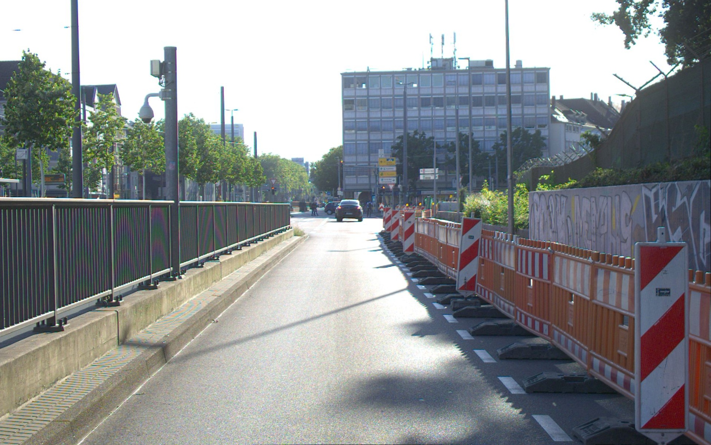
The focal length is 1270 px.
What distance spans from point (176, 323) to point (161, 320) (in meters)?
0.21

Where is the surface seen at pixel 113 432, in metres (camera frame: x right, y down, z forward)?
(-1.55, 1.38, 8.22)

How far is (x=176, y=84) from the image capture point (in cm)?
1677

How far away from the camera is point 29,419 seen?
7746 millimetres

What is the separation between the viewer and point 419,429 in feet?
27.9

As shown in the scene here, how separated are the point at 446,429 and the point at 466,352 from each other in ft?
14.0

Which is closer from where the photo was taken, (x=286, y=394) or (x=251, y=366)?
(x=286, y=394)

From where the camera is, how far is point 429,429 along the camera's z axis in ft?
27.8

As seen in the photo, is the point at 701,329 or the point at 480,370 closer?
the point at 701,329

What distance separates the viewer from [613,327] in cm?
984

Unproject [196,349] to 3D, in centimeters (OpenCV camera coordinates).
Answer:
(-159, 132, 1282)

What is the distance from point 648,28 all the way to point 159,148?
21.7 m

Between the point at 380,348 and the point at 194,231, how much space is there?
19.0ft

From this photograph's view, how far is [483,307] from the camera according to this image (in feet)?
56.8

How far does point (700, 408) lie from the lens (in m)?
6.87

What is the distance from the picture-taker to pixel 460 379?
10.9 metres

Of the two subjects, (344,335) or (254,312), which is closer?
(344,335)

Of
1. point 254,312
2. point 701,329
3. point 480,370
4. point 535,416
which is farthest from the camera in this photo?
point 254,312

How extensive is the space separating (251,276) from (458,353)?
1034cm

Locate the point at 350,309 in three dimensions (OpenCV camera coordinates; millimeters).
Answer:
(-30, 1266, 17770)

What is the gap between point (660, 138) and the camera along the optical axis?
26.6 meters

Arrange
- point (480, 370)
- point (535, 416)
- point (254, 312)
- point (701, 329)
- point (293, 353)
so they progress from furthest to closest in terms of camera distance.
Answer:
1. point (254, 312)
2. point (293, 353)
3. point (480, 370)
4. point (535, 416)
5. point (701, 329)

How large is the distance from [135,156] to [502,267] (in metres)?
41.2
